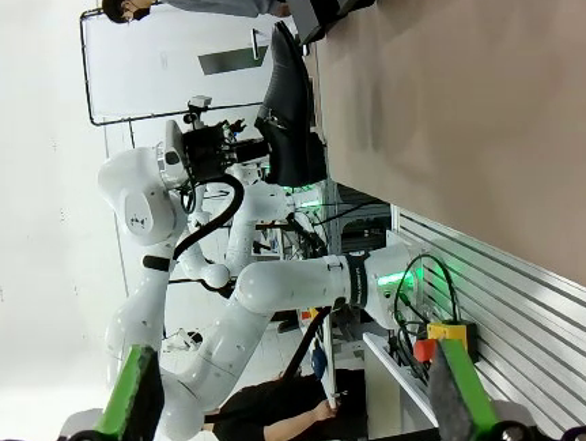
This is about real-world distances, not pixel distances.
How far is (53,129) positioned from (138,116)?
976mm

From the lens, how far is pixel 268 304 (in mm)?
1003

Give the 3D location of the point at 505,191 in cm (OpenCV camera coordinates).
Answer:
(19.9, -2.7, 43.2)

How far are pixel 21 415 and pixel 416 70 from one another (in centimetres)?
454.4

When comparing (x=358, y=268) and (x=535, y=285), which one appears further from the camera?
(x=358, y=268)

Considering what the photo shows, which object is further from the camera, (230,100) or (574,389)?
(230,100)

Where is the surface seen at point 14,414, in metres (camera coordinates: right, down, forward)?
(-2.535, 1.780, 3.751)

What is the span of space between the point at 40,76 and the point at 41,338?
2834mm

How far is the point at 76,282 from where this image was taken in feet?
16.066

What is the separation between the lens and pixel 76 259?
4.873m

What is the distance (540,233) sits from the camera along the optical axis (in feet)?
1.244

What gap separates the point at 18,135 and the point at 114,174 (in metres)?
4.579

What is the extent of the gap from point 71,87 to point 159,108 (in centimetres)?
105.2

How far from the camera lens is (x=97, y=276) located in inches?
195.19

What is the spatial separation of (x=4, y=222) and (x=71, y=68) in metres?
1.778

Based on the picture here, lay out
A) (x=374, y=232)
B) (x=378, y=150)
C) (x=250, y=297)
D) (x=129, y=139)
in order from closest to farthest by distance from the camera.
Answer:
(x=378, y=150)
(x=250, y=297)
(x=374, y=232)
(x=129, y=139)

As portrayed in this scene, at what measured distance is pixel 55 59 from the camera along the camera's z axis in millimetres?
4578

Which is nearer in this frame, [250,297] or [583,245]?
[583,245]

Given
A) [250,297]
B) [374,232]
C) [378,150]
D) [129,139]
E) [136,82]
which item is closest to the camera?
[378,150]

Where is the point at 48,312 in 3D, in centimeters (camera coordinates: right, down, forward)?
(-265.0, 100.2, 482.6)

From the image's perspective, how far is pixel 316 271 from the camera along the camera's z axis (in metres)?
1.054

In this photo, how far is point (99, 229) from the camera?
491.3 cm

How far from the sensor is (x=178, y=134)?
0.809m
